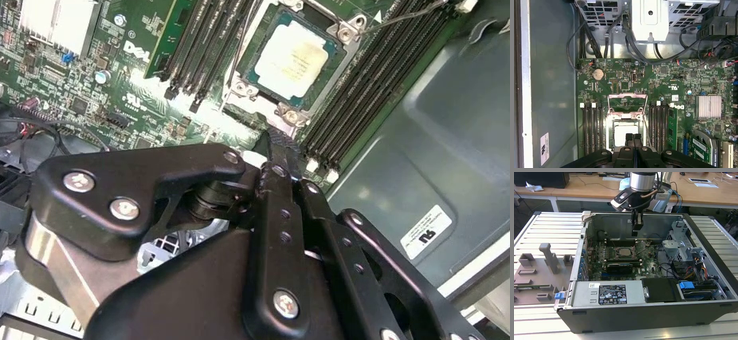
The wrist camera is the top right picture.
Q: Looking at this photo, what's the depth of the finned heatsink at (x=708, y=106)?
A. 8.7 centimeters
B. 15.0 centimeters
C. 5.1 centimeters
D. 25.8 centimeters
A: D
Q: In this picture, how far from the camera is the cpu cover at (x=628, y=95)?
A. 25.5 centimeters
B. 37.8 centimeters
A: A
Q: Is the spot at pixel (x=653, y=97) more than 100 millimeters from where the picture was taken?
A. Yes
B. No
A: A
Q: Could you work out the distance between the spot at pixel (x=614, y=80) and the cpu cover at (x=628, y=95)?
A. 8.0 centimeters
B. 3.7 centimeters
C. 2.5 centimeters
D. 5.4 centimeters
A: B
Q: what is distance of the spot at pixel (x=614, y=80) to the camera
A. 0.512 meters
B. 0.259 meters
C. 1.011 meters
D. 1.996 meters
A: B
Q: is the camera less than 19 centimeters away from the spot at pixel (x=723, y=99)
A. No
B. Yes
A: A
